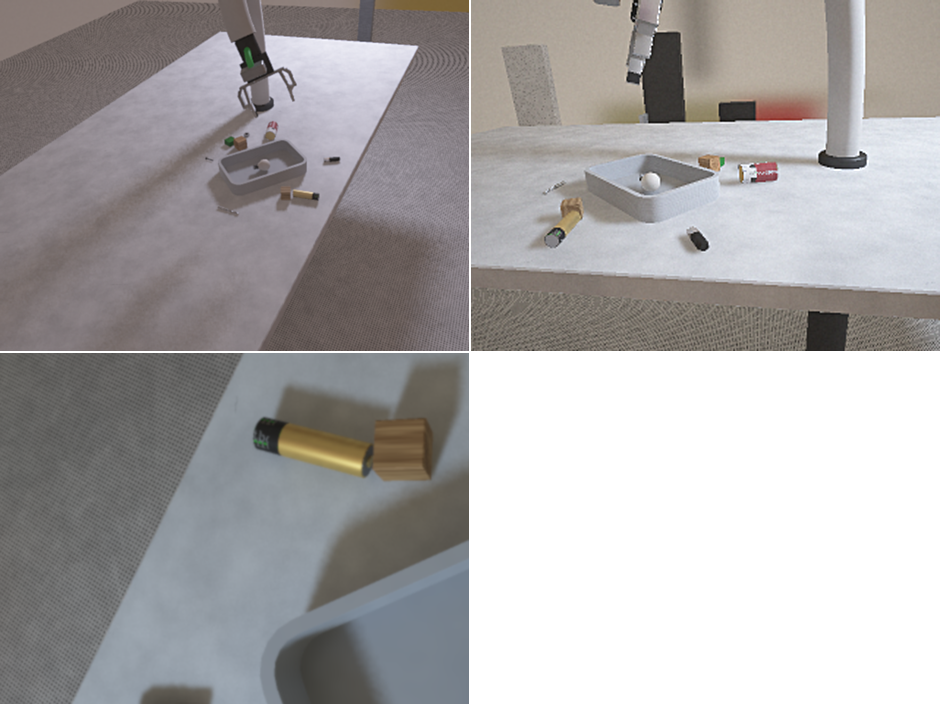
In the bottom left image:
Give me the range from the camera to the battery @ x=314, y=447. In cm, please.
29.7 cm

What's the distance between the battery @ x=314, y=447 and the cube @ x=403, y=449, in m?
0.049 m

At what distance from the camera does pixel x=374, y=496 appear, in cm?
29.7 cm

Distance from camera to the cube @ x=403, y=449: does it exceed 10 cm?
yes

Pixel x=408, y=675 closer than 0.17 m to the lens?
no

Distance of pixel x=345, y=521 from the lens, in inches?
11.9 in

